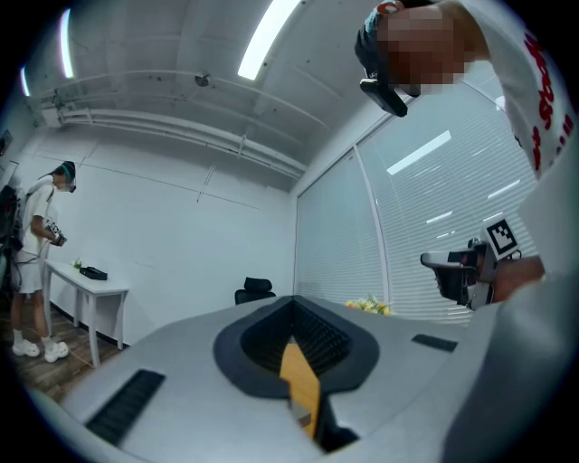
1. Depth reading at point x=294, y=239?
1.73 metres
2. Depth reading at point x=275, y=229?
1.92 metres
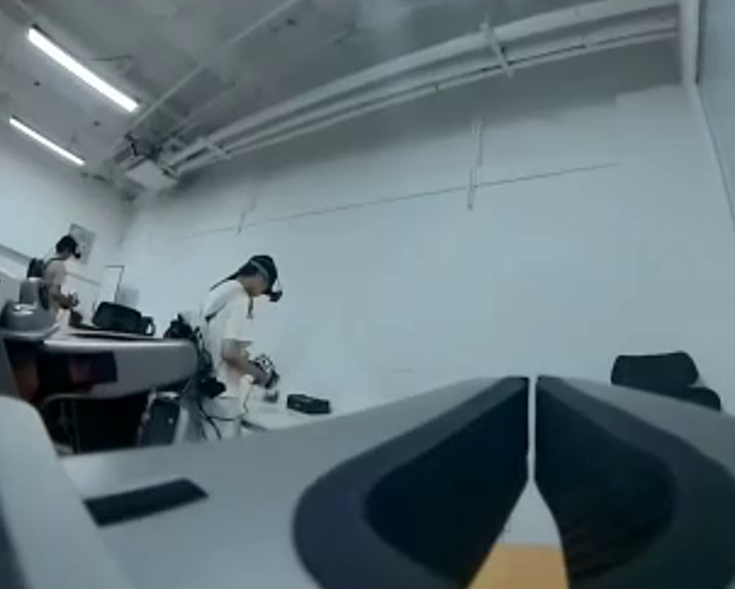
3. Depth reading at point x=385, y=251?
2.30 metres
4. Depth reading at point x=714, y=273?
1.05 metres
